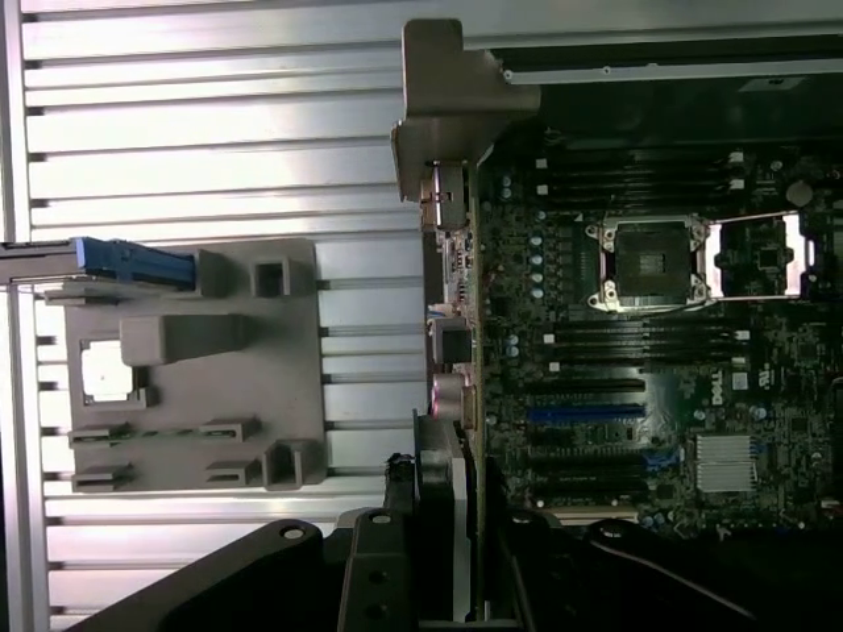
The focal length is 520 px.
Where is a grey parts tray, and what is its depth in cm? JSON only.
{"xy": [198, 385], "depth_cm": 44.0}
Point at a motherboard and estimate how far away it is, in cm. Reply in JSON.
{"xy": [651, 292], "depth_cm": 40.6}
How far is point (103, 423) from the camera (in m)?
0.440
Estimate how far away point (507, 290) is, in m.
0.413
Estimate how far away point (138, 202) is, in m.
0.446
